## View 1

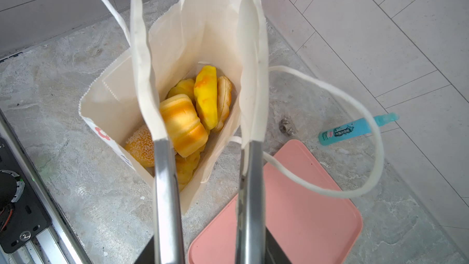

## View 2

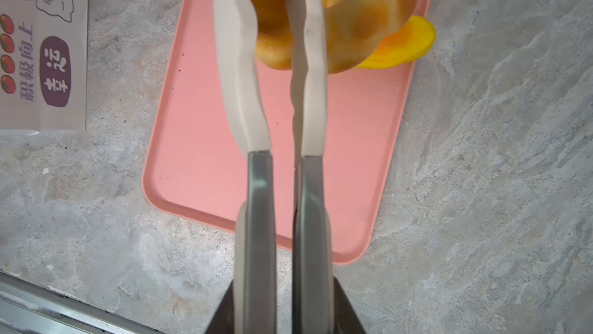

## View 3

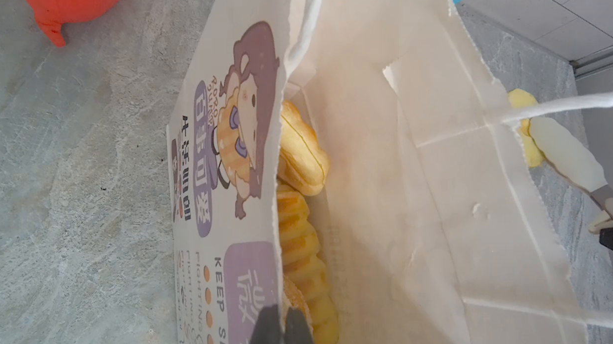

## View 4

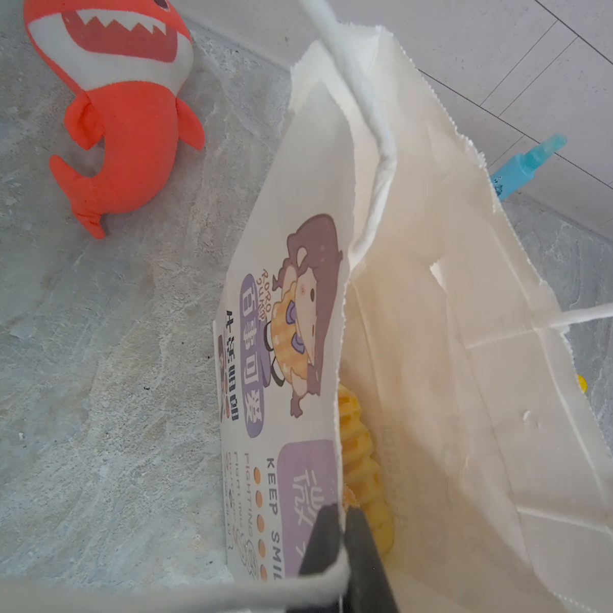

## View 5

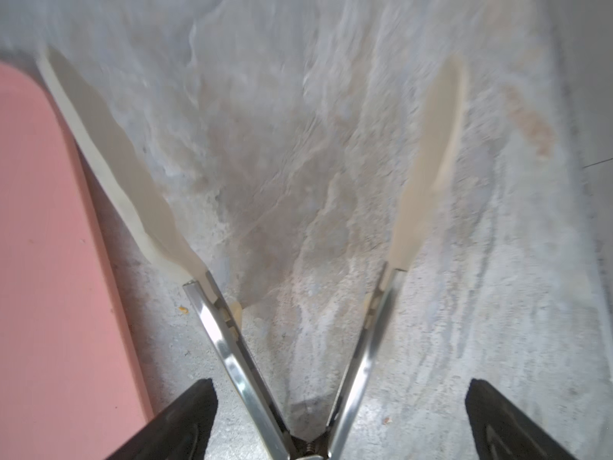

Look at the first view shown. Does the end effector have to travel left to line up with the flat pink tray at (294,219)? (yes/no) no
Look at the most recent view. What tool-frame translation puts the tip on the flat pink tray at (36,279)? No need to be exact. Travel 16 cm left, 1 cm up and 5 cm forward.
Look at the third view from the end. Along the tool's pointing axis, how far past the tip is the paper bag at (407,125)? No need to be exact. About 14 cm along the axis.
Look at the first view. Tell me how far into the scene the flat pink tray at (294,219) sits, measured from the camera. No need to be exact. About 41 cm.
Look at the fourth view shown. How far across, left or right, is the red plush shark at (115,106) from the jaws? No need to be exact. About 18 cm left.
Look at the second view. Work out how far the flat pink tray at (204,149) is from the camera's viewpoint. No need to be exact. The camera is 32 cm from the flat pink tray at (204,149).
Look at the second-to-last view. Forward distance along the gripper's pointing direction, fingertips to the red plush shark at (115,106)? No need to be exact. Approx. 27 cm.
